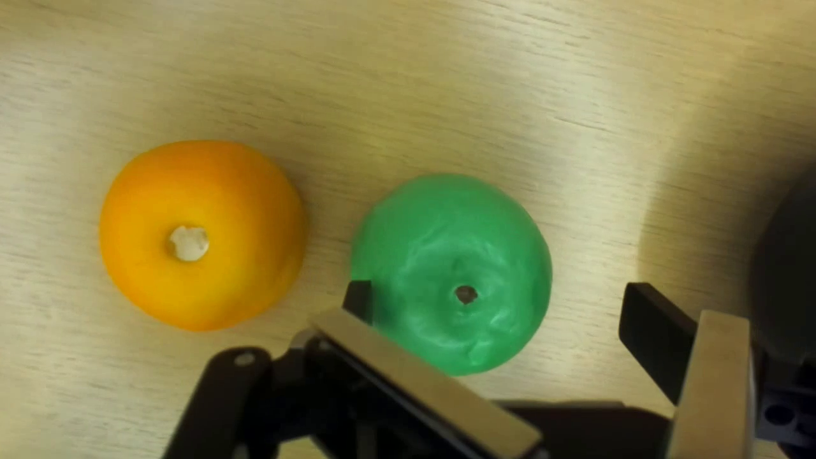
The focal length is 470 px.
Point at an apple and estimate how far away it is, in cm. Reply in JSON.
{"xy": [452, 255], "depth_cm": 15.6}
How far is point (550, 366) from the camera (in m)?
0.239
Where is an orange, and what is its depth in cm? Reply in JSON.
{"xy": [201, 236], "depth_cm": 17.0}
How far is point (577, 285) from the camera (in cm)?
23.3
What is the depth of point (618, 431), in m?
0.088
